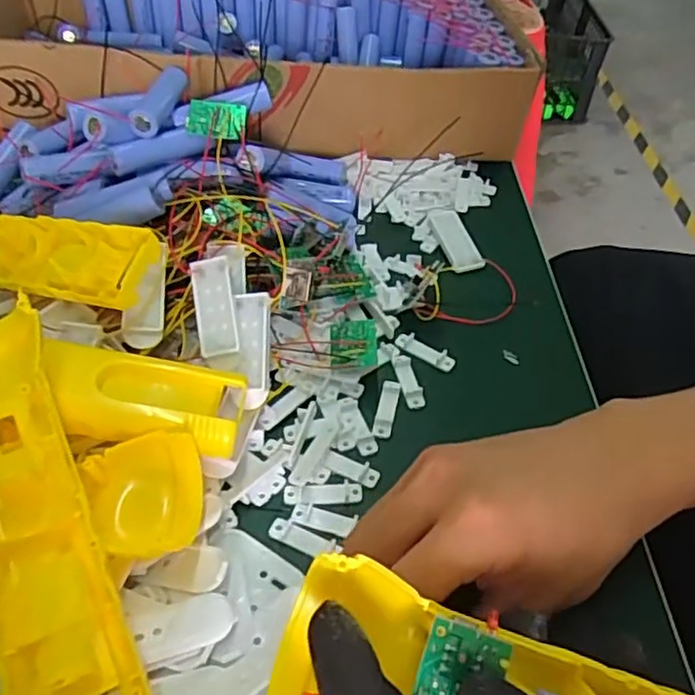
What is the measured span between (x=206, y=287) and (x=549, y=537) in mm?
203

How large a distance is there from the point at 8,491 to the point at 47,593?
4.0cm

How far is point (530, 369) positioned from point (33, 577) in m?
0.266

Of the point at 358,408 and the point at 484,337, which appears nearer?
the point at 358,408

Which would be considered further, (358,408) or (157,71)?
(157,71)

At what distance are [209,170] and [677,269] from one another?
0.310m

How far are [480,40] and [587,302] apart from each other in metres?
0.230

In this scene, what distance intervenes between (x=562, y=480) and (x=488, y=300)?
0.617 ft

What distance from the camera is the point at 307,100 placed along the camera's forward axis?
1.490ft

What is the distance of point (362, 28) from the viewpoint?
0.563 meters

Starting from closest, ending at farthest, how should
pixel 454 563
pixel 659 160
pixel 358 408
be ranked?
pixel 454 563, pixel 358 408, pixel 659 160

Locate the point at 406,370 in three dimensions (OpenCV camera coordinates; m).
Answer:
(0.033, 0.013, 0.364)

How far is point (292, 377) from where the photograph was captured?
0.355 metres

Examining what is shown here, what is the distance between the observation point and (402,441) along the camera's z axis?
1.112ft

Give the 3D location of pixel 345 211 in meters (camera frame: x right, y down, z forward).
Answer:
(-0.001, -0.092, 0.439)

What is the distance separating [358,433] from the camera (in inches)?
13.30

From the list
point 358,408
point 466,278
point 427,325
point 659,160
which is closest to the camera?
point 358,408

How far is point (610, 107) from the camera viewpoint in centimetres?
203.0

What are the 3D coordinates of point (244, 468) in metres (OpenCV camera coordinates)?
(-0.050, 0.059, 0.320)

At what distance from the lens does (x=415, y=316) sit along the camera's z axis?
1.268 ft

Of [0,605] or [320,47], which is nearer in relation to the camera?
[0,605]

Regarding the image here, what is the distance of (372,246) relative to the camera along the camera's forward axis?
437 mm

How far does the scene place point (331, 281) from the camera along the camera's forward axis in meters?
0.384
